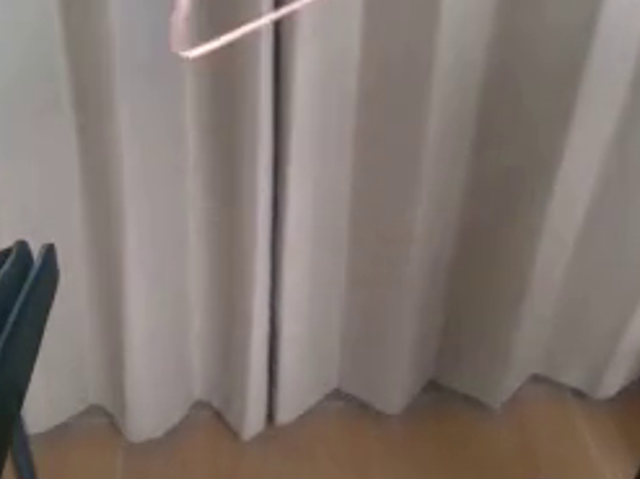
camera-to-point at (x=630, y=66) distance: 1180 mm
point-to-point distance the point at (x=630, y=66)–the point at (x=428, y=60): 315 mm
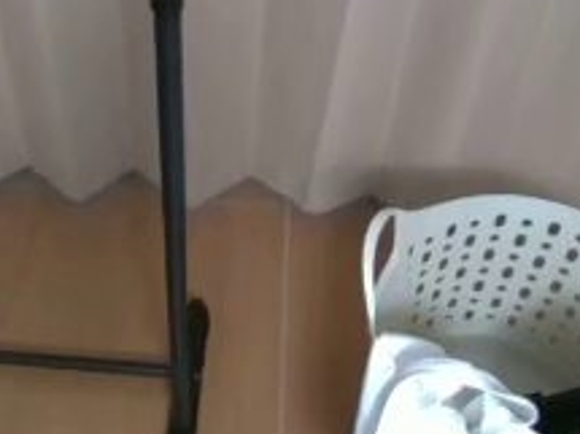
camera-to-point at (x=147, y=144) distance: 1387 mm
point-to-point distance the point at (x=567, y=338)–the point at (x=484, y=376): 365 mm
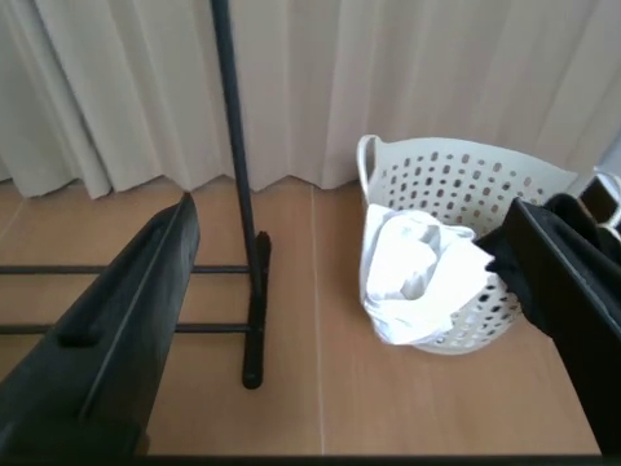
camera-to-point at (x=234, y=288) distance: 1016 mm
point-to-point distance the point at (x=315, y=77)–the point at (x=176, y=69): 321 mm
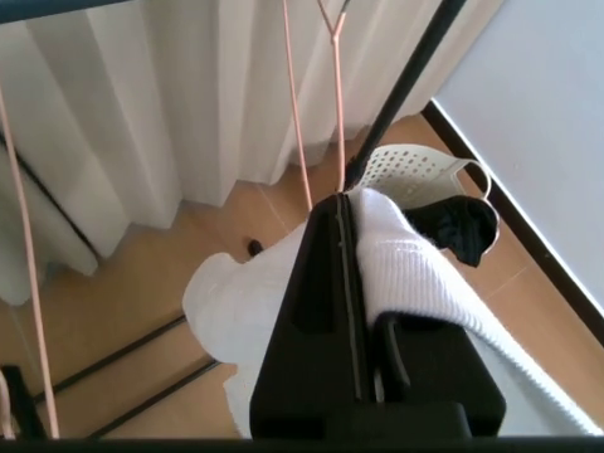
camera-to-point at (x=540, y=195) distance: 1473 mm
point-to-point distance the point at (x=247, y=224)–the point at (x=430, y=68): 860 mm
